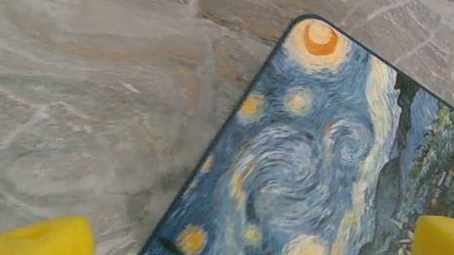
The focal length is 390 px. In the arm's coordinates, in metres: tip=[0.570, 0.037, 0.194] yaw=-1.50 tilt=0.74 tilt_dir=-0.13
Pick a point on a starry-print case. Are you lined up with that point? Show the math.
Starry-print case: at (288, 227)
Going straight down, the gripper lands at: (218, 219)
Error right in the picture ≈ 0.034 m
Error up in the picture ≈ -0.003 m
Picture right, in the arm's axes = (cos(yaw), sin(yaw)) = (cos(-1.50), sin(-1.50)) = (0.071, -0.997)
Picture up, in the arm's axes = (-sin(yaw), cos(yaw)) = (0.997, 0.071)
Move = error right × picture right + error up × picture up = 0.034 × (0.071, -0.997) + (-0.003) × (0.997, 0.071) = (-0.001, -0.034) m
Target = tip + move = (0.570, 0.037) + (-0.001, -0.034) = (0.569, 0.003) m
Distance to move = √((-0.001)² + (-0.034)²) = 0.034 m
Lined up (within 0.02 m)? 0.034 ≥ 0.02, so no
